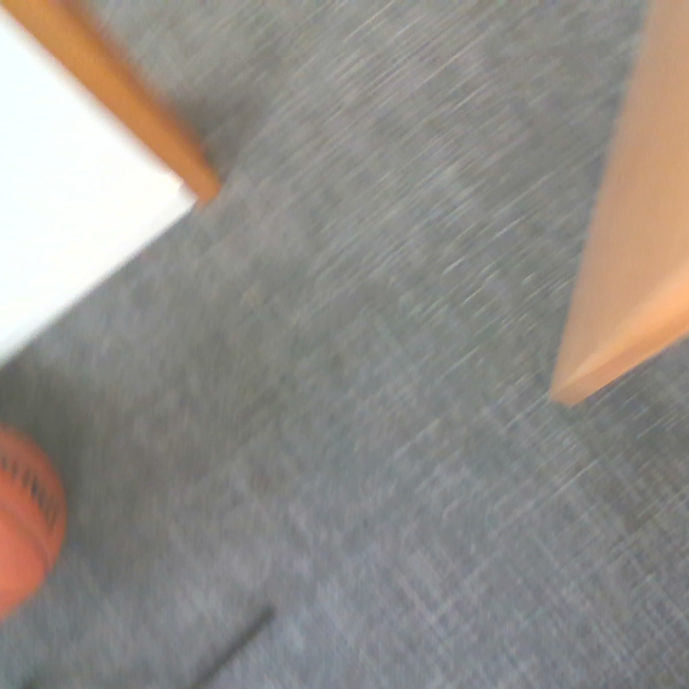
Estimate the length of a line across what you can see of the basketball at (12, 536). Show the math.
Physical span ≈ 20.8 cm
Edge pixels: (12, 429), (12, 609)
Span in pixels = 609 - 429 = 180 px
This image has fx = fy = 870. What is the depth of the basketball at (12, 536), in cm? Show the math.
Depth = focal length * physical span / span in pixels = 870 * 20.8 / 180 = 100.5 cm
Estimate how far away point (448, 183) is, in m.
1.133
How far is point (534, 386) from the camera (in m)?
1.102
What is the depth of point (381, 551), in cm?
109.2
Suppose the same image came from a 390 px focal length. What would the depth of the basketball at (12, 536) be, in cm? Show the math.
Depth = focal length * physical span / span in pixels = 390 * 20.8 / 180 = 45.1 cm
